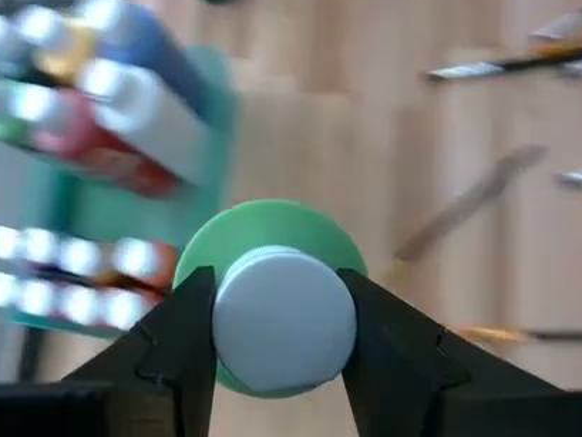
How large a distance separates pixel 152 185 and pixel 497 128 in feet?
0.944

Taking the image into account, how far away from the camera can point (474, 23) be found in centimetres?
40.2

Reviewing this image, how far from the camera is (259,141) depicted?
16.78 inches

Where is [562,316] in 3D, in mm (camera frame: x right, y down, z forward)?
(184, 67, 338)

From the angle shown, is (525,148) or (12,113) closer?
(12,113)

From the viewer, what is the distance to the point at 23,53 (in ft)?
1.107

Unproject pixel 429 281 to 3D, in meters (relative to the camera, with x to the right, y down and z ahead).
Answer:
(0.103, 0.047, 0.363)

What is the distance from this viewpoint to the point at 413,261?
0.369 metres

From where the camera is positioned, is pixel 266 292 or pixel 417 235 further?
pixel 417 235

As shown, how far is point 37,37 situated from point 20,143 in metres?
0.083

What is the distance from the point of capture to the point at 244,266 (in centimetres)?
8.6

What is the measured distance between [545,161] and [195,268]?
0.333m

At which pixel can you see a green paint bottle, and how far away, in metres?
[268, 237], 0.113 metres

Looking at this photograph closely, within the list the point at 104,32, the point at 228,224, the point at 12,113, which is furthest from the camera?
the point at 12,113

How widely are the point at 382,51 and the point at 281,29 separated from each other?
0.102 m

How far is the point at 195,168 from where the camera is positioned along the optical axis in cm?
38.5

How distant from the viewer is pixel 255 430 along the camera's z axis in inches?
14.41

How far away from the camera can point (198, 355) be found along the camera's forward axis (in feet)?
0.249
